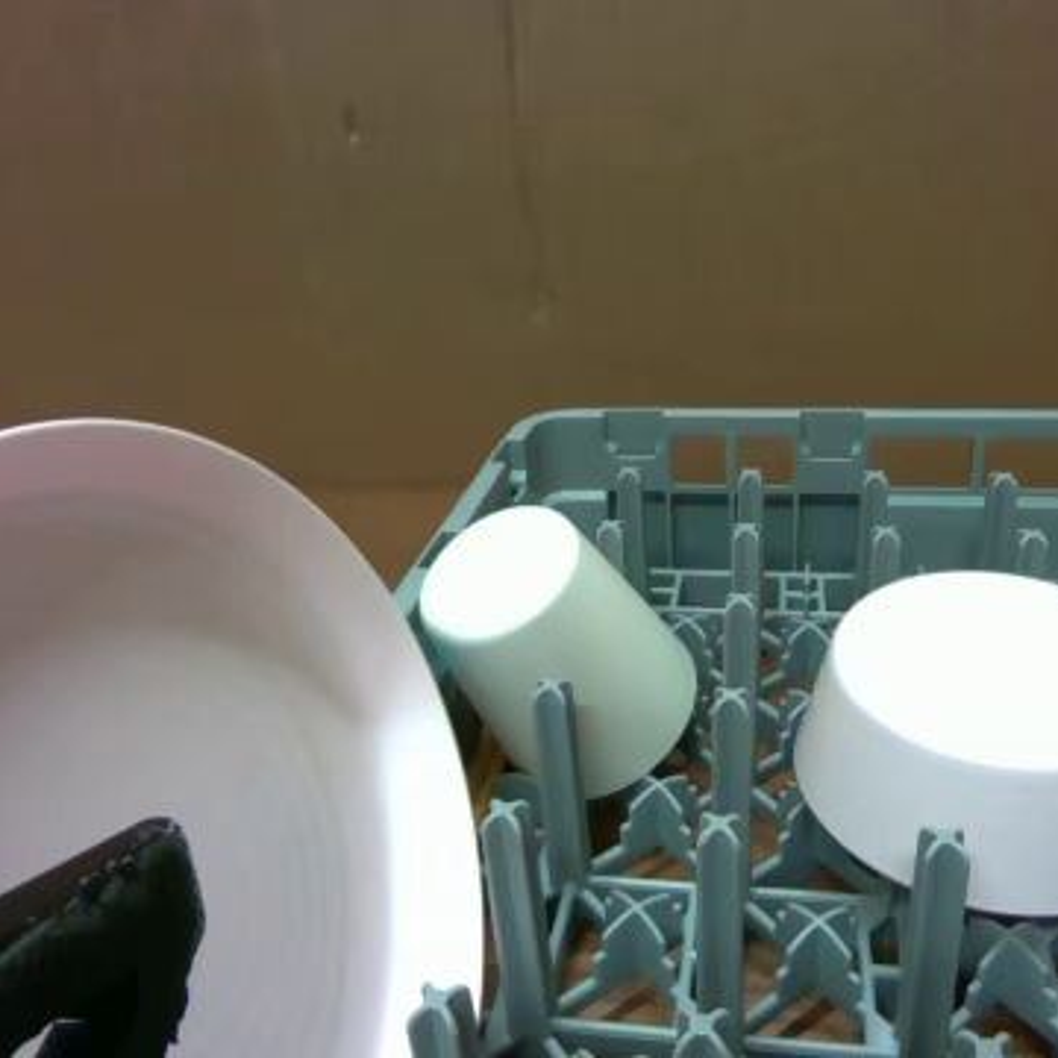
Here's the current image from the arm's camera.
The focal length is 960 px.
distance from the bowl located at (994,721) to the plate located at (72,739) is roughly 219 mm
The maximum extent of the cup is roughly 104 mm.
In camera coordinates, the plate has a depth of 186 mm.
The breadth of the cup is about 63 mm.
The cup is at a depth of 296 mm.
